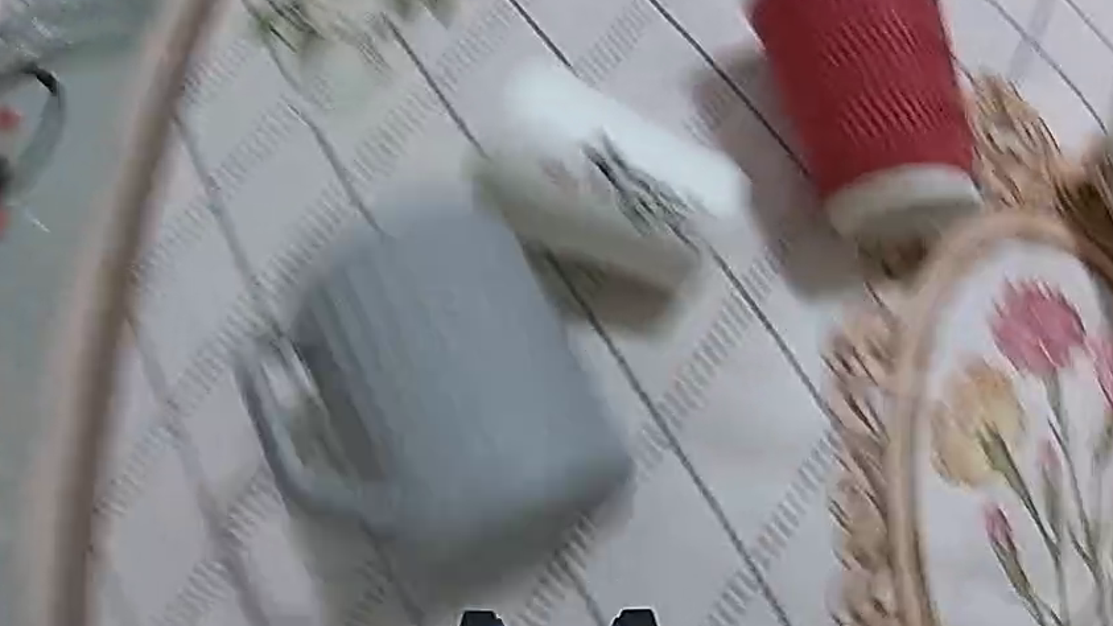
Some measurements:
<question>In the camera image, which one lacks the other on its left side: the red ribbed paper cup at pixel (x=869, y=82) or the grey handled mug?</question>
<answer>the grey handled mug</answer>
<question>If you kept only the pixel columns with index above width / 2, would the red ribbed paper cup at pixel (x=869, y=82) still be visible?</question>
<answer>yes</answer>
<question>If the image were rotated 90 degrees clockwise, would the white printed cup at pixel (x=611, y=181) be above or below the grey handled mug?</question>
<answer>below</answer>
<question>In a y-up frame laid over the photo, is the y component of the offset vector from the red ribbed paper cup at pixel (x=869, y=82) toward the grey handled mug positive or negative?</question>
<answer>negative</answer>
